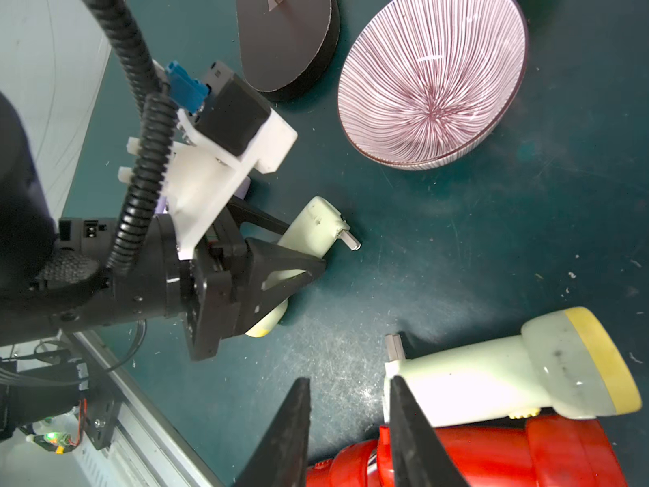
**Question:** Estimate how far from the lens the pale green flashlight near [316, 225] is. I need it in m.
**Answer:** It's roughly 0.220 m from the lens.

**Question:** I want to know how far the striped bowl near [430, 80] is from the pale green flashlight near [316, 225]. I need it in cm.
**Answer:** 13.6 cm

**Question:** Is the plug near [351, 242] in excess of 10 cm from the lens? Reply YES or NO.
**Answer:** YES

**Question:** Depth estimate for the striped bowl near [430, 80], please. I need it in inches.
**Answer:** About 8.0 in from the camera.

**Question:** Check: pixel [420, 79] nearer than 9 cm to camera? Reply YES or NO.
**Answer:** NO

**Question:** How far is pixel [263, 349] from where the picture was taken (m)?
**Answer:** I'd estimate 0.273 m.

